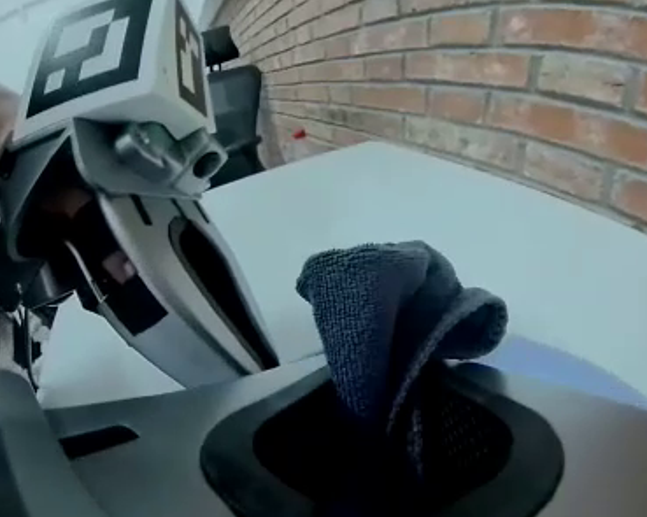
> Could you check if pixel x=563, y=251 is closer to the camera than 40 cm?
Yes.
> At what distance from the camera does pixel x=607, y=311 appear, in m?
0.136
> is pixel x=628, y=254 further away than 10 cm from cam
Yes.
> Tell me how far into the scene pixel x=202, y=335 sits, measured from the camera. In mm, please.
107
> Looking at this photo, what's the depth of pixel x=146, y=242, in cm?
10.0
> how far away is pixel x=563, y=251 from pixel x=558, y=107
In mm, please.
183
